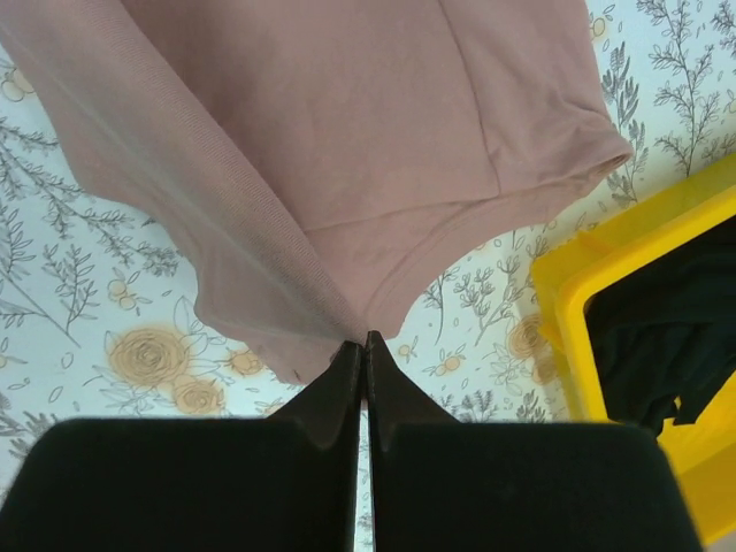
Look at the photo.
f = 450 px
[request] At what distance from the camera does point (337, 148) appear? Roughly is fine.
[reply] 0.25m
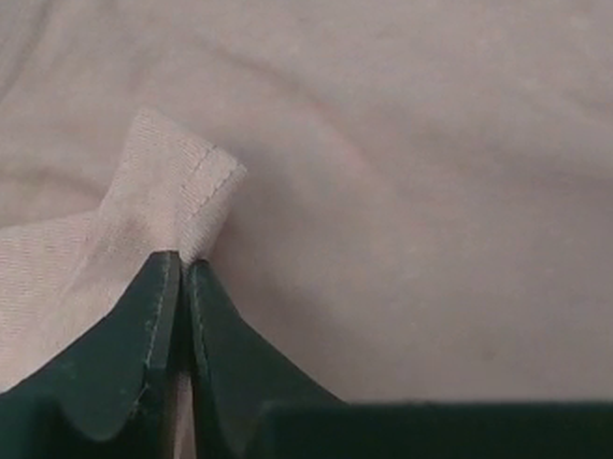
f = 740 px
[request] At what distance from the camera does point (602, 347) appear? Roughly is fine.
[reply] 0.17m
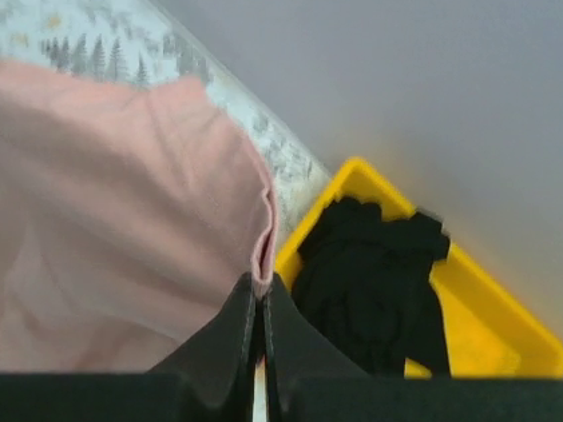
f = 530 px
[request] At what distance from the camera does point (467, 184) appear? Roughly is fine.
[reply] 0.58m
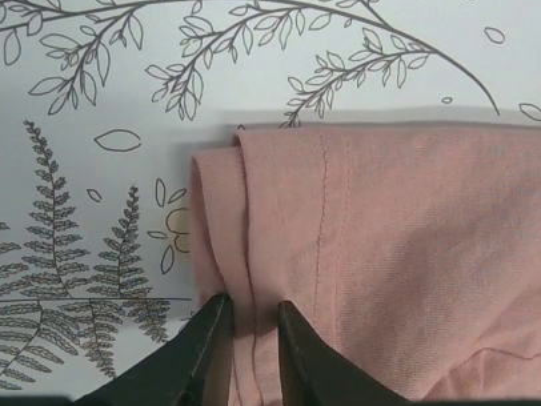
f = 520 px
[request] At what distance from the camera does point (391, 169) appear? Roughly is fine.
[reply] 0.14m
